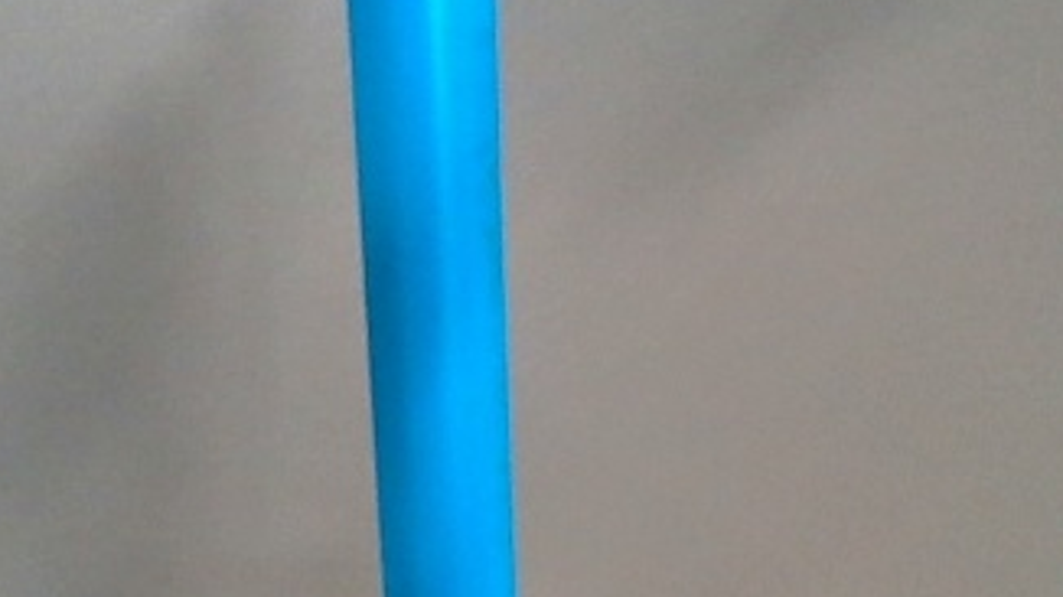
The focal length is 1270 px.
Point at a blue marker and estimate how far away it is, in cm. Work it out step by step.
Position in the image: (425, 295)
Opposite edges: (374, 391), (511, 383)
Span in pixels = sqrt((511 - 374)^2 + (391 - 383)^2) = 137 px
Physical span ≈ 1.4 cm
Depth = focal length * physical span / span in pixels = 1270 * 1.4 / 137 = 13.0 cm
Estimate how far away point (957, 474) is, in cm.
37.6
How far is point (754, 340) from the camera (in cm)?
33.3
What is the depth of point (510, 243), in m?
0.300
